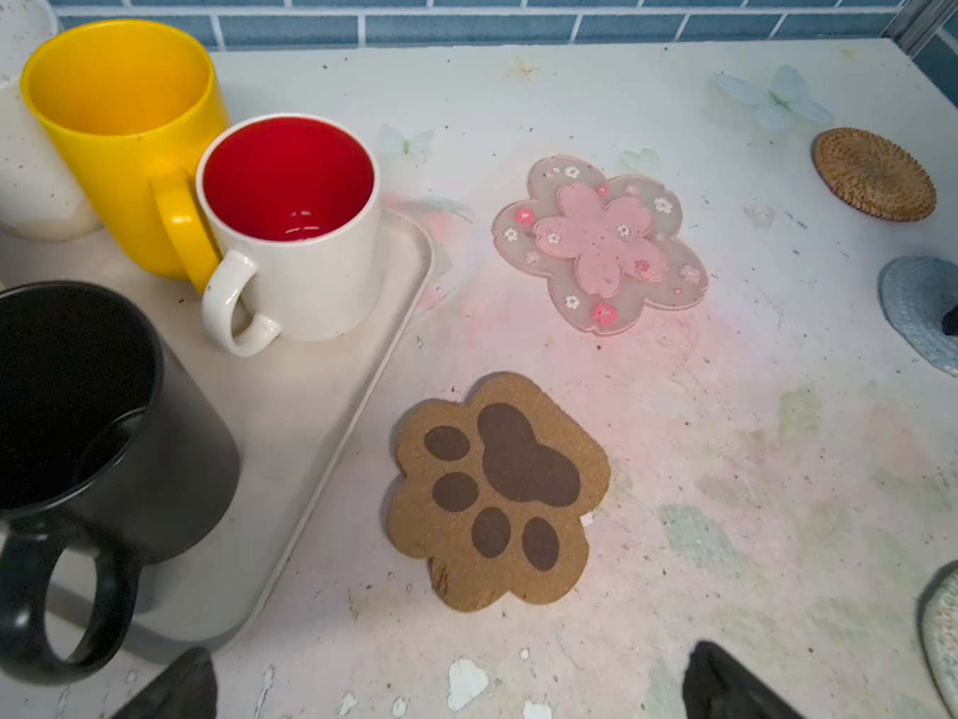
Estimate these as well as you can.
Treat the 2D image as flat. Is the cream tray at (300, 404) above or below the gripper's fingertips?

above

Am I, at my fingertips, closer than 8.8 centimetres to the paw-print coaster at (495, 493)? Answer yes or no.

no

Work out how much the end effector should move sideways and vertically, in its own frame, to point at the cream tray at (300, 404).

left: 8.4 centimetres; down: 4.5 centimetres

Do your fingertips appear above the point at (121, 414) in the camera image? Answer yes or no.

no

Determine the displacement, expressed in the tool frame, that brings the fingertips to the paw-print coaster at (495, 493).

right: 2.4 centimetres; down: 8.2 centimetres; forward: 14.2 centimetres

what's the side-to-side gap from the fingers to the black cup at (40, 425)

left: 17.8 centimetres

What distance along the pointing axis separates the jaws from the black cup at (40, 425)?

11.5 centimetres

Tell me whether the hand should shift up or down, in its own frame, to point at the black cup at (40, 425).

down

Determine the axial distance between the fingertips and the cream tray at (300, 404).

16.9 centimetres

